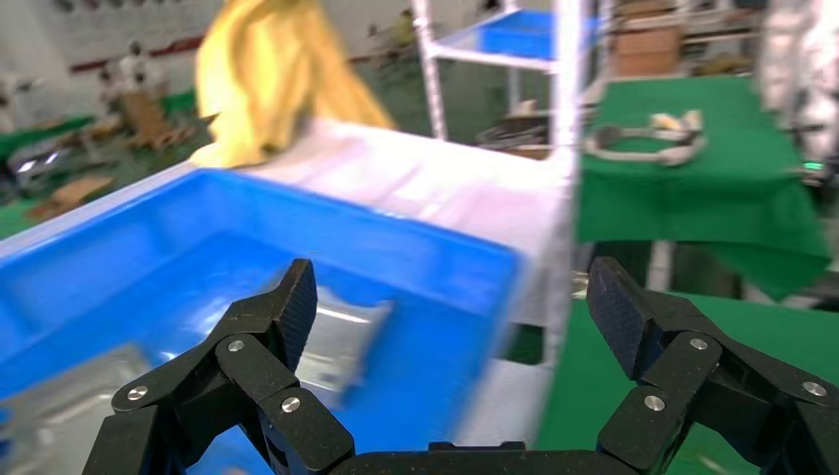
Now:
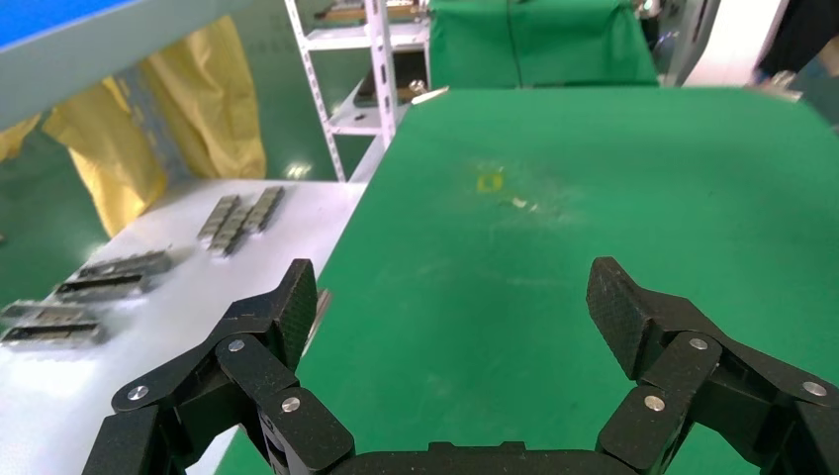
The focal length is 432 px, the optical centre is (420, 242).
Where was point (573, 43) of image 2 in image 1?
[727, 207]
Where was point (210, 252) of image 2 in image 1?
hidden
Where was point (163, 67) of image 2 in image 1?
hidden
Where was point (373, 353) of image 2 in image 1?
out of view
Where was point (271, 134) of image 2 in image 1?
hidden
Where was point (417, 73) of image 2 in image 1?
hidden
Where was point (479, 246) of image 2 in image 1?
out of view
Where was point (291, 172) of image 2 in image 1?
hidden
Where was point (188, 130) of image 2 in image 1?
hidden
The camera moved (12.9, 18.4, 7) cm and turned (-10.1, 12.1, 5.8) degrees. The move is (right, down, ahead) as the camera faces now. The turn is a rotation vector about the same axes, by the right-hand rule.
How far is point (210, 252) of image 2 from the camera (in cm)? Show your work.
In image 1: hidden, so can't triangulate
Depth ≈ 67.1 cm
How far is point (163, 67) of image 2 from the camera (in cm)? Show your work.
In image 1: hidden, so can't triangulate
Depth ≈ 73.8 cm
